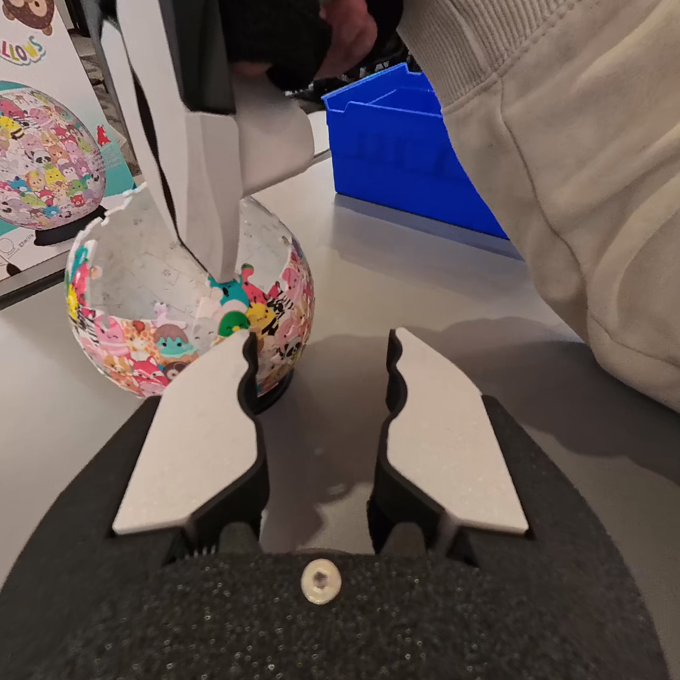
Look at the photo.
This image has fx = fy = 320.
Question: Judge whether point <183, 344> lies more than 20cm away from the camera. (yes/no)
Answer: No

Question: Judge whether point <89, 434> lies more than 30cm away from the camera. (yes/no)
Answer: No

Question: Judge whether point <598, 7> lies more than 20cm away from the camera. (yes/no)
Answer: No

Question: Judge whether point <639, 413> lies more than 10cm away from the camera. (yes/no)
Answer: Yes

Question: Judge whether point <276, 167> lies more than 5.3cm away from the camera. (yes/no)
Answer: Yes

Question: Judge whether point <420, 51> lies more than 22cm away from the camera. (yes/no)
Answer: No

